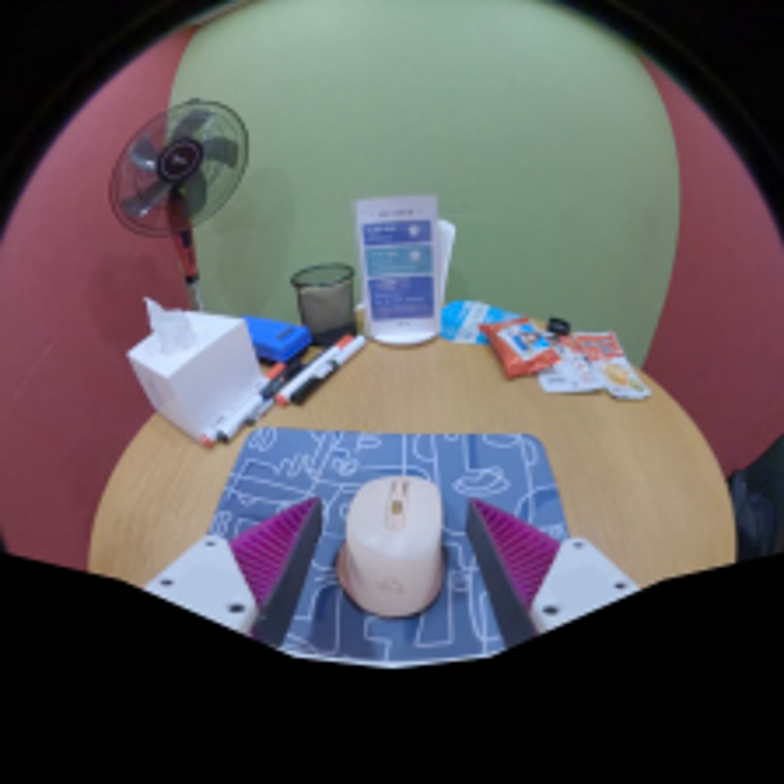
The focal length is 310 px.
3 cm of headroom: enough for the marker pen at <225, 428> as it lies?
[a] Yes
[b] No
a

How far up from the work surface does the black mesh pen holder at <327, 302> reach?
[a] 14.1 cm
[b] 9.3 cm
b

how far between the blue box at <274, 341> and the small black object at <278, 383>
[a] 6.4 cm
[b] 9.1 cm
a

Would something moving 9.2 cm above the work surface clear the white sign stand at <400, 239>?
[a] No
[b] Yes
a

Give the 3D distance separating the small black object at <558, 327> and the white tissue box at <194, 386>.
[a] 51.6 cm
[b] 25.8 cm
a

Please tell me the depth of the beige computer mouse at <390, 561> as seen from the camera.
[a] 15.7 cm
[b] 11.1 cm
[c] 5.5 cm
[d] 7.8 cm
a

